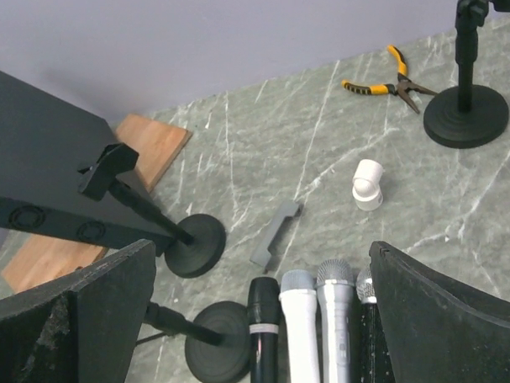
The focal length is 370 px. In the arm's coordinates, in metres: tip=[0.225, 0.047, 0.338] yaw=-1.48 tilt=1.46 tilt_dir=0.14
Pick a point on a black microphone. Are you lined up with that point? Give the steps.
Black microphone: at (264, 290)
Where the gripper would land, going straight down: (384, 367)
Gap right in the picture ≈ -0.132 m
Gap up in the picture ≈ 0.092 m
Picture right, in the arm's axes = (cos(yaw), sin(yaw)) = (cos(-1.48), sin(-1.48)) = (0.091, -0.996)
Picture up, in the arm's axes = (-sin(yaw), cos(yaw)) = (0.996, 0.091)
Move = gap right × picture right + gap up × picture up = -0.132 × (0.091, -0.996) + 0.092 × (0.996, 0.091) = (0.080, 0.140) m
Goal = tip + move = (0.225, 0.047) + (0.080, 0.140) = (0.305, 0.187) m
Length of the move = √(0.080² + 0.140²) = 0.161 m
Lined up (within 0.02 m)? 0.161 ≥ 0.02, so no
